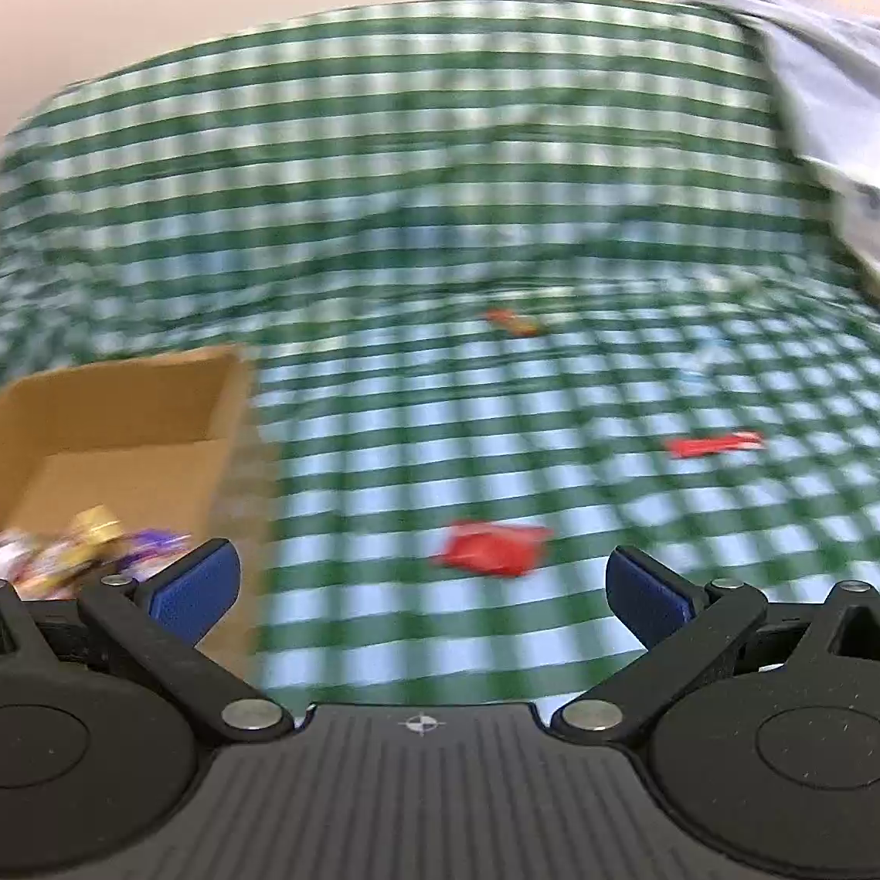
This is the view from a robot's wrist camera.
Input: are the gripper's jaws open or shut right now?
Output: open, spread wide apart
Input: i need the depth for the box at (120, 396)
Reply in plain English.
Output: Measured from the camera, the box at (120, 396) is 52.1 cm away.
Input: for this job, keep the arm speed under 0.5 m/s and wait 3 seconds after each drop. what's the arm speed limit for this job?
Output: the arm speed should stay under 0.5 m/s.
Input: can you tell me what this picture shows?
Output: a slightly blurry view past a black gripper with blue pads, looking at a checkered cloth with a few small colorful items on it and a brown box on the left.
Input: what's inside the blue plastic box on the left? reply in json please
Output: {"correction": "the box on the left is brown and looks like cardboard, not blue plastic", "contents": "a pile of shiny, colorful wrapped items"}
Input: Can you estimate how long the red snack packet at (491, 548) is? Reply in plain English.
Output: The true length of the red snack packet at (491, 548), not its pixel size, is 8.0 cm.
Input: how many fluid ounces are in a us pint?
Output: 16 fluid ounces
